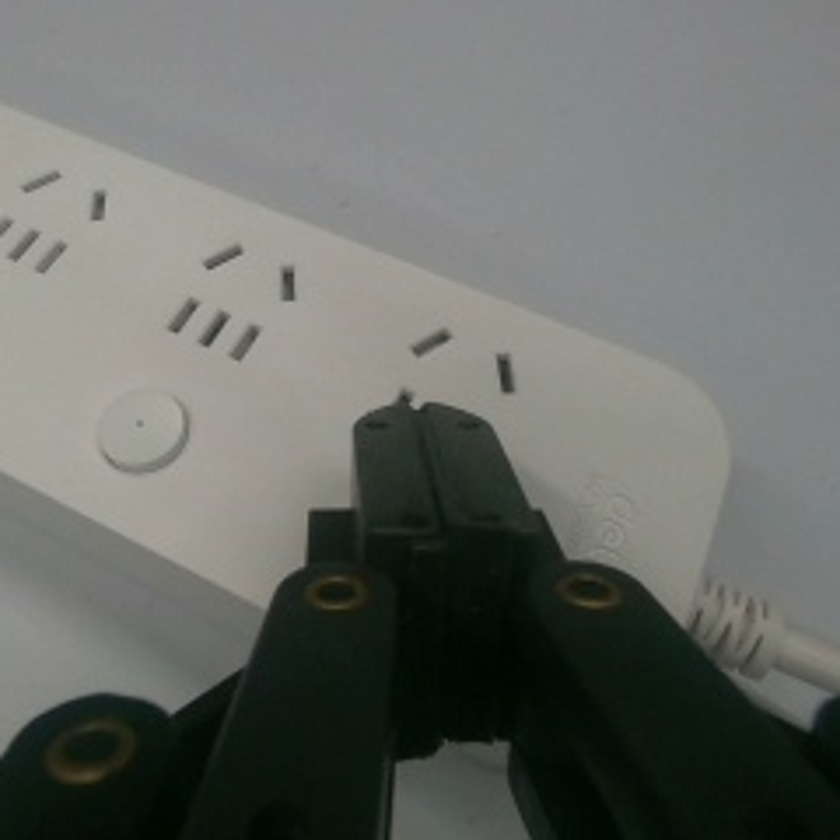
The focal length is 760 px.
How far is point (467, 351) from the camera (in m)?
0.130
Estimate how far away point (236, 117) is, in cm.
20.0
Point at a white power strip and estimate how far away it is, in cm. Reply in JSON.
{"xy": [110, 341], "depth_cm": 13.1}
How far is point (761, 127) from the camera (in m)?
0.198
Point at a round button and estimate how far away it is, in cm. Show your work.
Pixel: (141, 425)
Endpoints: (99, 430), (187, 430)
Apparent size = 187 - 99 = 88 px
Physical size: about 1.4 cm
Depth = focal length * physical size / apparent size = 760 * 1.4 / 88 = 12.1 cm
